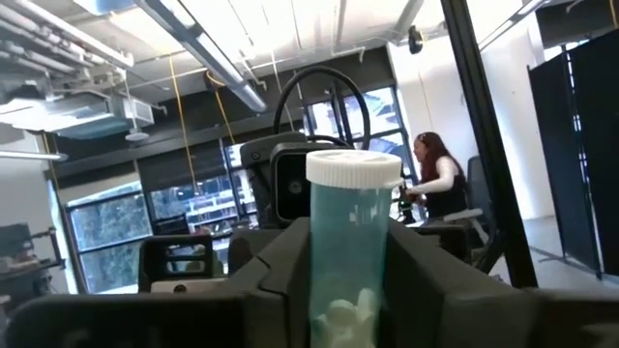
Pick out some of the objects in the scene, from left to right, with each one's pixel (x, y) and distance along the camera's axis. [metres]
1. linear ceiling light: [14, 155], 3.996 m
2. window: [108, 232], 4.545 m
3. window: [132, 187], 4.637 m
4. linear ceiling light: [170, 14], 1.850 m
5. window: [213, 203], 4.663 m
6. window: [384, 116], 4.682 m
7. black folding screen: [549, 80], 2.551 m
8. window: [576, 120], 2.356 m

